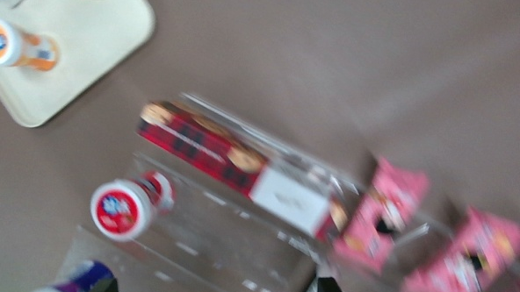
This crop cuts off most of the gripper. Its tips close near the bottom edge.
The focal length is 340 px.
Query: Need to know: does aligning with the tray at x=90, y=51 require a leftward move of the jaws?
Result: Yes.
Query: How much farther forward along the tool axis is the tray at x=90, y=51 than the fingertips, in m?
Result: Estimated 0.348 meters.
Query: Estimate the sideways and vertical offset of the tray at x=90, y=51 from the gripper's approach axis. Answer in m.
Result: Go 0.208 meters to the left and 0.173 meters up.
